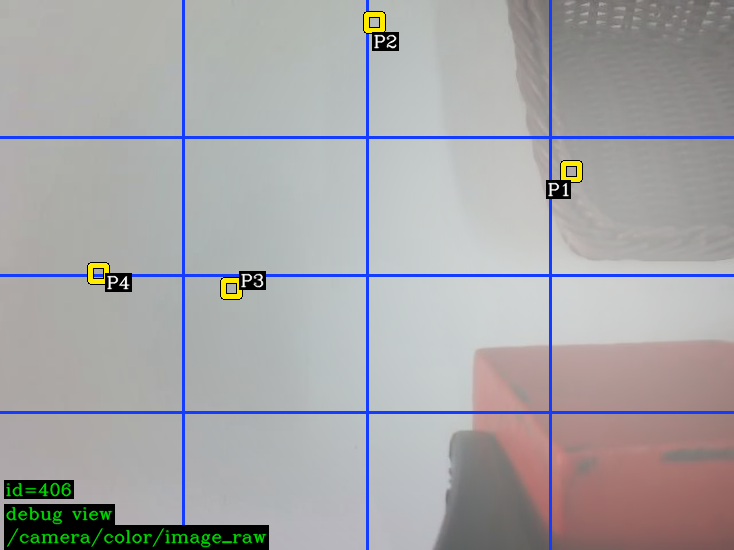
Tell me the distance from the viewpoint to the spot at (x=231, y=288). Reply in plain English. Roughly 36.5 cm from the viewpoint.
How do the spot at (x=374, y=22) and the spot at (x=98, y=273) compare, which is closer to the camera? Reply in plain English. That's the spot at (x=98, y=273).
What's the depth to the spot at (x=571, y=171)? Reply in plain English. Estimated at 32.6 cm.
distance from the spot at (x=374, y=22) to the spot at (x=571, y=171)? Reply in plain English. Looks like 18.1 cm.
